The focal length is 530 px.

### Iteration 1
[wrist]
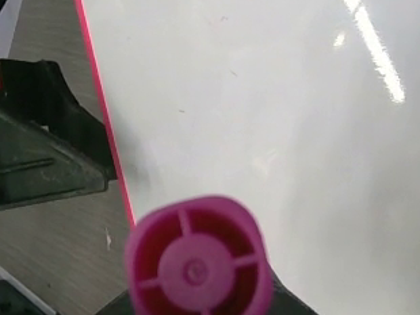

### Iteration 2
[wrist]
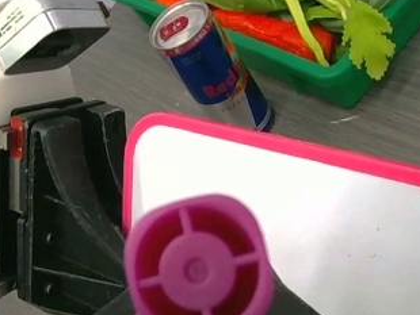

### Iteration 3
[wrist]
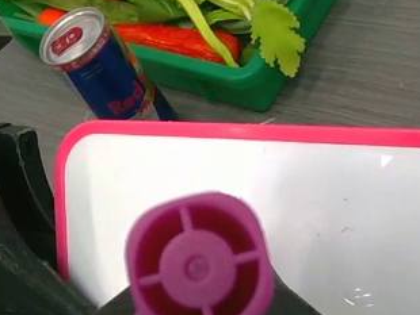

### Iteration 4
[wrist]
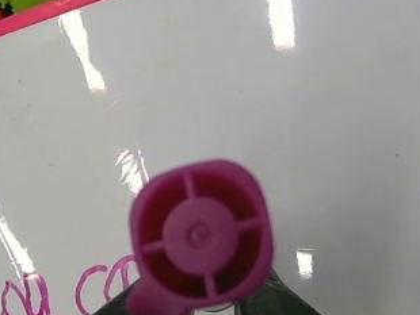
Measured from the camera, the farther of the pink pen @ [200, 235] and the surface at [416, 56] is the surface at [416, 56].
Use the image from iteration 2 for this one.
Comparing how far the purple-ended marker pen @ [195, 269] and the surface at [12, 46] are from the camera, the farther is the surface at [12, 46].
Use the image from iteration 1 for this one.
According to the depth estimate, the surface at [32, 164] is 32.5 cm from the camera.
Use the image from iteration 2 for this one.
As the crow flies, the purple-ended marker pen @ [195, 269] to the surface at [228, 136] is 16.7 cm.
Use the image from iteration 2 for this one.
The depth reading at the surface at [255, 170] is 21.8 cm.
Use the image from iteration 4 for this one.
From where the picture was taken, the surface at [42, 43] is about 20.3 cm away.
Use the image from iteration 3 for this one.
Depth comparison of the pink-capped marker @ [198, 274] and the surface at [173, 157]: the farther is the surface at [173, 157].
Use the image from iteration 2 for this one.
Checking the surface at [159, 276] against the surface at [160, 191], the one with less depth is the surface at [159, 276].
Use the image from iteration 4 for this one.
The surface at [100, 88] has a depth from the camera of 19.9 cm.
